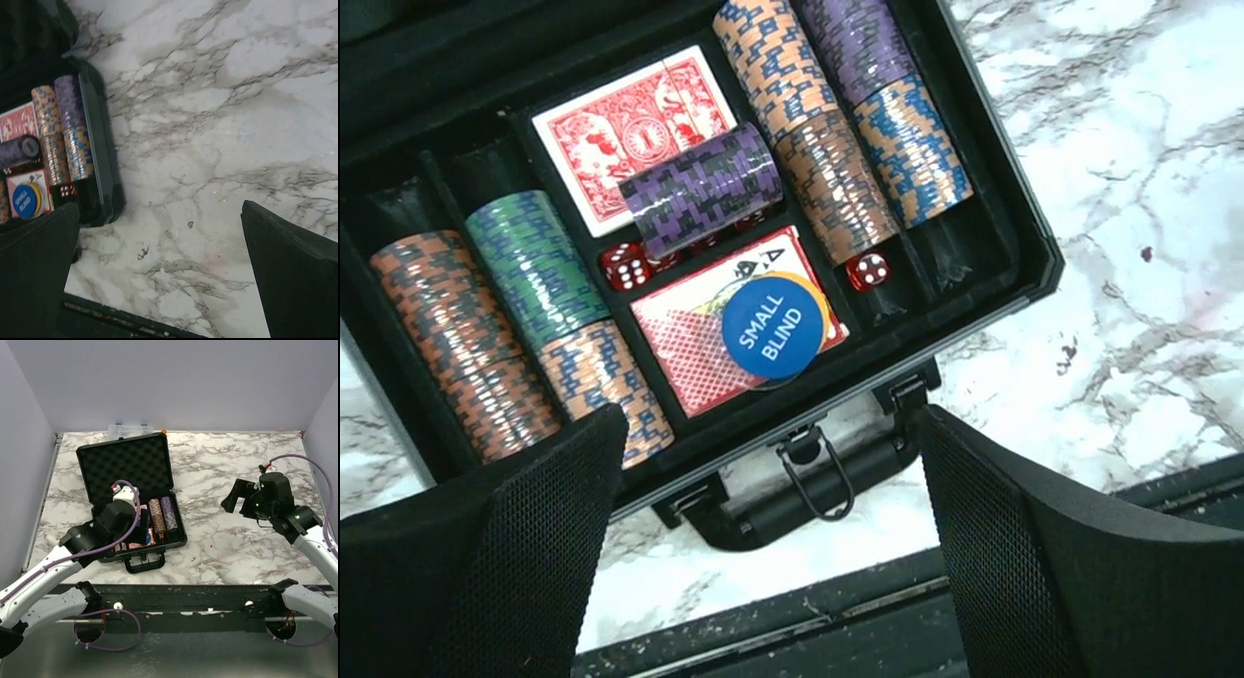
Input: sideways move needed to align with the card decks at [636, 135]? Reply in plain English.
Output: Around 7.2 cm to the left.
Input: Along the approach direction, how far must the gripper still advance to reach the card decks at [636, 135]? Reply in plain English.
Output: The card decks at [636, 135]: 17.6 cm.
